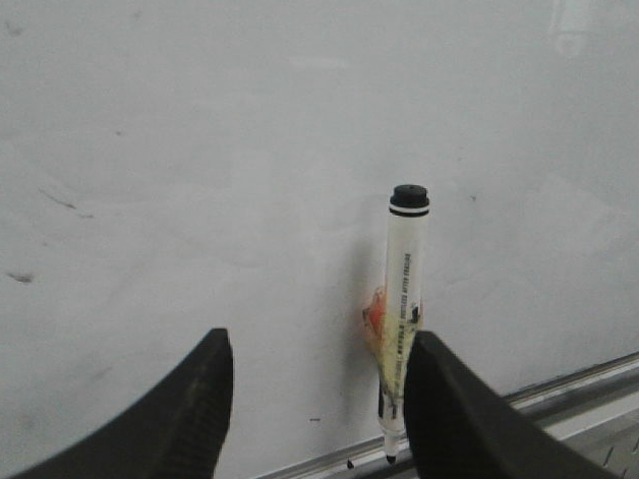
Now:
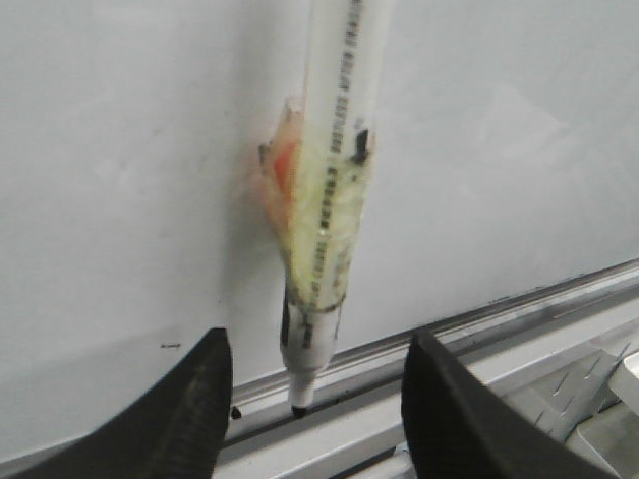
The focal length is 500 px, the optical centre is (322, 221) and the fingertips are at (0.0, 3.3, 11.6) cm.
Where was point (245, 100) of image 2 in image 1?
[355, 290]
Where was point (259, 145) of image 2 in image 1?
[363, 310]
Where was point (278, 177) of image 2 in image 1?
[374, 328]
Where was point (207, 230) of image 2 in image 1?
[336, 354]
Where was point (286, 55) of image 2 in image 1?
[375, 267]
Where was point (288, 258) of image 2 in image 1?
[381, 369]
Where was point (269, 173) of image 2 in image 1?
[368, 325]
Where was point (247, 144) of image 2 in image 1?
[356, 309]
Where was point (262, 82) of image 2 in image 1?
[363, 281]
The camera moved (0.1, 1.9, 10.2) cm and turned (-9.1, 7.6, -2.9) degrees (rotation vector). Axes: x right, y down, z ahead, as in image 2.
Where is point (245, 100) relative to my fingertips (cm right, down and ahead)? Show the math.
Match in image 1: (355, 290)
Lens distortion: small
With the camera's turn undone = (355, 290) rotated by (9.1, -7.6, 2.9) degrees = (287, 210)
Shift in y = 210 − 100 = 110 px
Pixels from centre = 210 − 221 = -11 px
Depth = (focal length × move down − pixels from centre × move ahead) ÷ shift = (500 × 1.9 − (-11) × 10.2) ÷ 110 = (950 − (-112.2)) ÷ 110 = 1062.2 ÷ 110 = 9.7 cm
Right of the camera = (x − centre x) × depth ÷ focal length = (245 − 322) × 9.7 ÷ 500 = -1.5 cm
Down from the camera = (y − centre y) × depth ÷ focal length = (100 − 221) × 9.7 ÷ 500 = -2.3 cm
Offset = (right, down, depth) − fingertips = (-1.5, -2.3, 9.7) − (0.0, 3.3, 11.6) = (-1.5, -5.6, -1.9) cm
Would closing now pinch that exact spot? no
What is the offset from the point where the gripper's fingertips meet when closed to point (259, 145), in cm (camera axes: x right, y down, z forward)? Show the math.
Match in image 1: (363, 310)
Lens distortion: small
With the camera's turn undone = (363, 310) rotated by (9.1, -7.6, 2.9) degrees = (294, 230)
Shift in y = 230 − 145 = 85 px
Pixels from centre = 230 − 221 = 9 px
Depth = (focal length × move down − pixels from centre × move ahead) ÷ shift = (500 × 1.9 − 9 × 10.2) ÷ 85 = (950 − 91.8) ÷ 85 = 858.2 ÷ 85 = 10.1 cm
Right of the camera = (x − centre x) × depth ÷ focal length = (259 − 322) × 10.1 ÷ 500 = -1.3 cm
Down from the camera = (y − centre y) × depth ÷ focal length = (145 − 221) × 10.1 ÷ 500 = -1.5 cm
Offset = (right, down, depth) − fingertips = (-1.3, -1.5, 10.1) − (0.0, 3.3, 11.6) = (-1.3, -4.8, -1.5) cm
Would closing now pinch that exact spot? no
